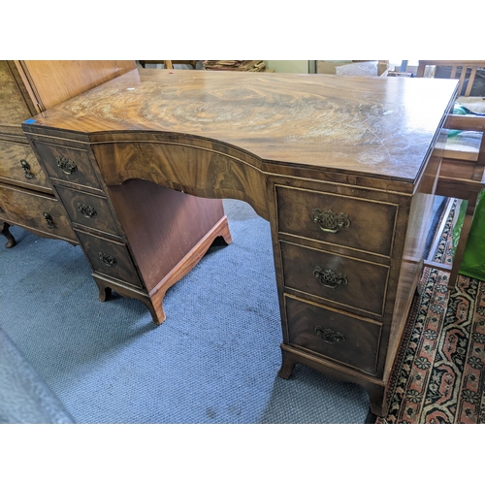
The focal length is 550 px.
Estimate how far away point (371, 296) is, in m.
1.379
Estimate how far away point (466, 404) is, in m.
1.644
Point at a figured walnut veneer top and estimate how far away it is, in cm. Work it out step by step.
Position in the image: (274, 115)
Edge pixels: (38, 115), (439, 124)
Span in pixels = √((439 − 38)² + (124 − 115)²) = 401 px
Actual span ≈ 109.2 cm
Depth = focal length × actual span / span in pixels = 550 × 109.2 / 401 = 149.8 cm
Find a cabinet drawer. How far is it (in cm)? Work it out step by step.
Position in the image: (337, 219)
Edge pixels: (277, 206), (393, 232)
Span in pixels = √((393 − 277)² + (232 − 206)²) = 119 px
Actual span ≈ 27.7 cm
Depth = focal length × actual span / span in pixels = 550 × 27.7 / 119 = 128.0 cm
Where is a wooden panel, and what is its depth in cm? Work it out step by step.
Position in the image: (190, 177)
Edge pixels: (93, 151), (264, 182)
Span in pixels = √((264 − 93)² + (182 − 151)²) = 174 px
Actual span ≈ 48.0 cm
Depth = focal length × actual span / span in pixels = 550 × 48.0 / 174 = 151.7 cm
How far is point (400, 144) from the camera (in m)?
1.259
